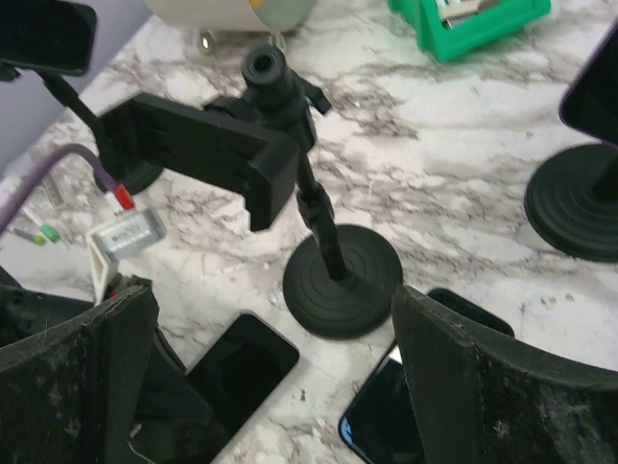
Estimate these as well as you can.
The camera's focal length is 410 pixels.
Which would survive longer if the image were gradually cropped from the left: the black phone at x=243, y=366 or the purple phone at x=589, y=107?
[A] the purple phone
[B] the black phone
[A] the purple phone

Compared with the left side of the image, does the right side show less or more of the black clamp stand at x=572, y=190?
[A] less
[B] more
[B] more

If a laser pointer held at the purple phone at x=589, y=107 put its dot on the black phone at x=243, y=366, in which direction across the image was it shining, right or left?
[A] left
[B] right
[A] left

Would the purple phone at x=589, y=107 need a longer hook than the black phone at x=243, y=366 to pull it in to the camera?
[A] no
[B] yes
[A] no

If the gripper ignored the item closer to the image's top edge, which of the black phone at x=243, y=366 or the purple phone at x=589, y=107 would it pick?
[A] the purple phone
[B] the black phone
[B] the black phone

